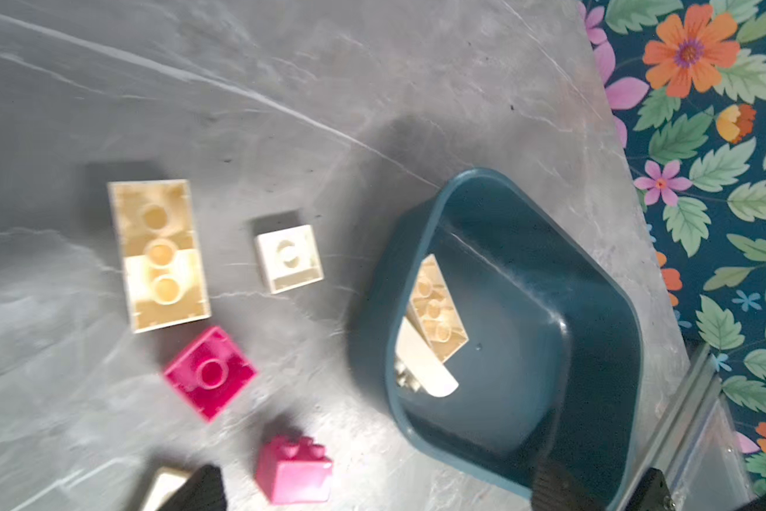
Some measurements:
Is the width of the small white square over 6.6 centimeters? No.
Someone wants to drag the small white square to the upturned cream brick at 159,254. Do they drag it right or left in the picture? Left.
